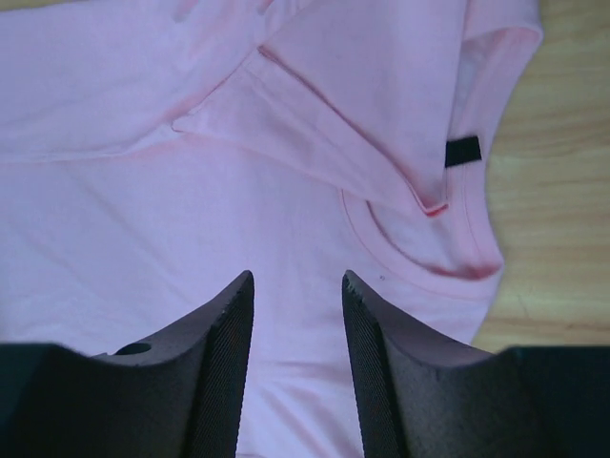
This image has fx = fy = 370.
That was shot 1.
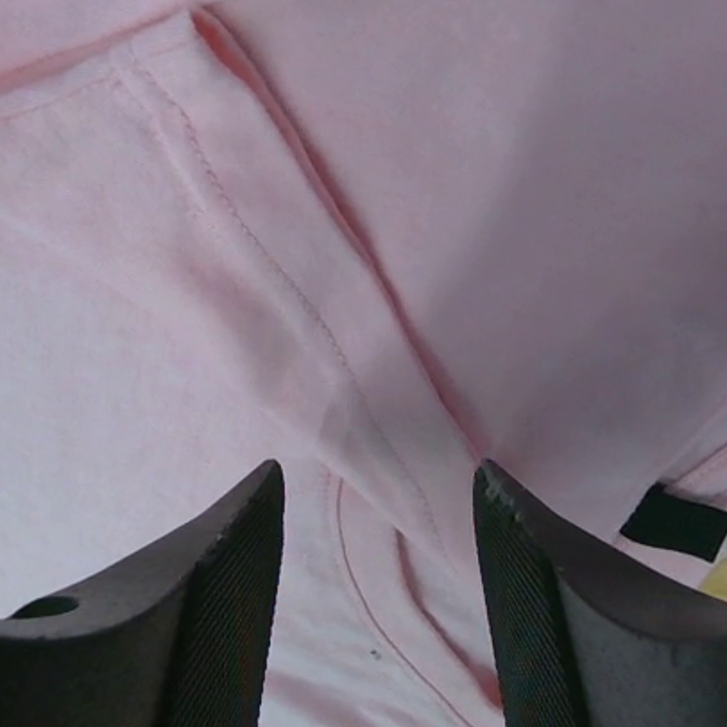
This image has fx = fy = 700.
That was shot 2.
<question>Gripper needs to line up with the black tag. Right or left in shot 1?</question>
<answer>right</answer>
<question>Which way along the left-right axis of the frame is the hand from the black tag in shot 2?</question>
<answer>left</answer>
